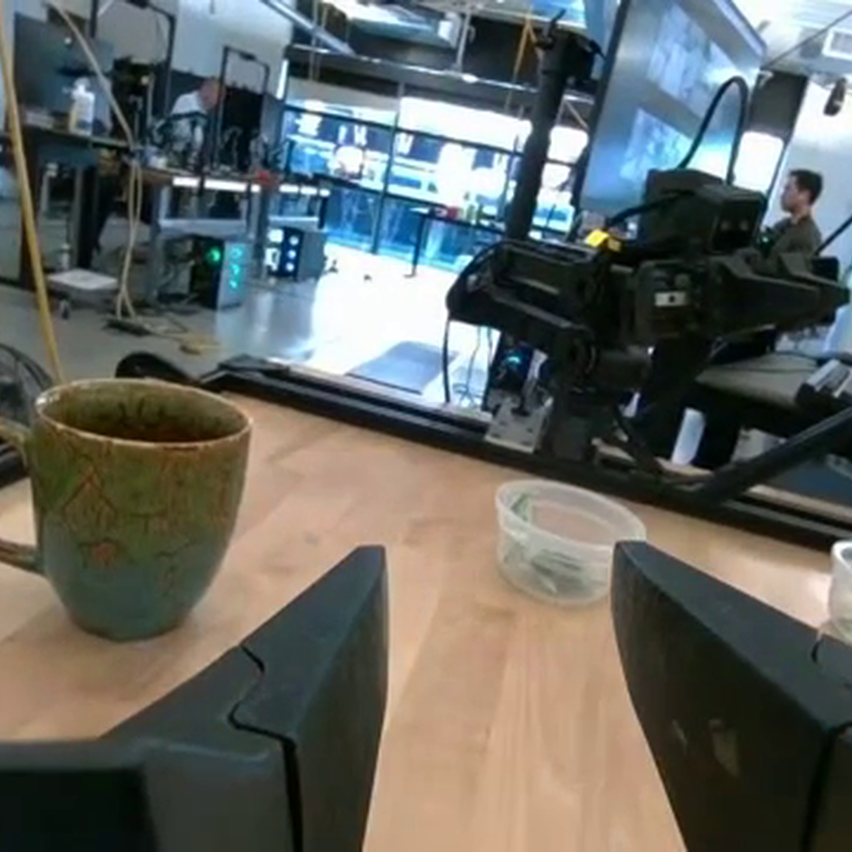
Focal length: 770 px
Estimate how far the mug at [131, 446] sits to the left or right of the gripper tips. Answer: Left by 0.142 meters.
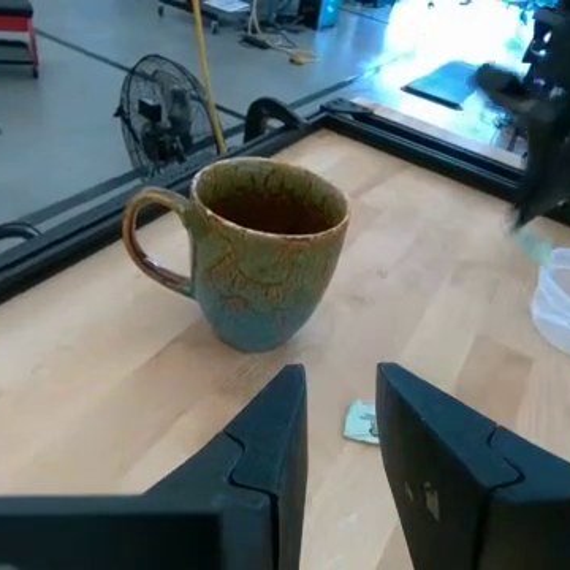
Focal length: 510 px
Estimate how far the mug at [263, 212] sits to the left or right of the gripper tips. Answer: Left by 0.031 meters.
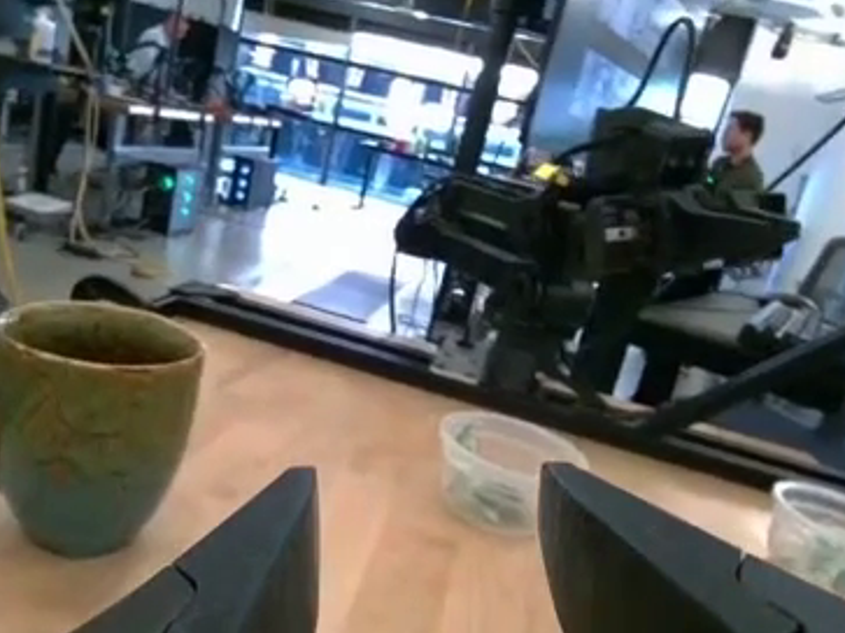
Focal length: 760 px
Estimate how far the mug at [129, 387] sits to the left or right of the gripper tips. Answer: Left by 0.117 meters.
